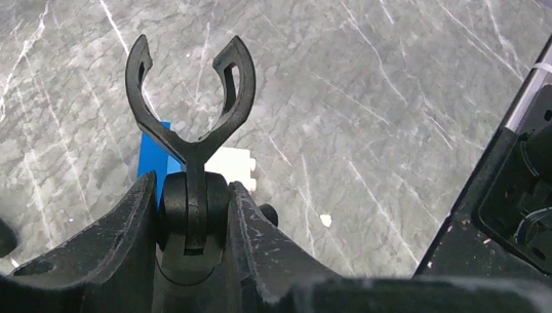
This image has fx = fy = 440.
[request] is the surface at (70, 202) nearer to camera compared to the surface at (465, 212)
Return a boolean.
[reply] true
[request] The surface at (288, 80): more than 20 cm from the lens or not? Return a boolean.
[reply] true
[request] Please tell me whether the surface at (464, 51) or the surface at (263, 252) is farther from the camera. Tell me briefly.
[reply] The surface at (464, 51).
[request] Less than 120 cm from the camera: is that where the surface at (356, 2) is? Return a boolean.
[reply] true
[request] 20 cm — is the surface at (424, 196) closer than that to the camera? Return a boolean.
[reply] false
[request] Let me check the distance from the surface at (424, 196) to the surface at (263, 252). Give it in centimeters. Tell me briefly.
[reply] Around 31.8 cm.
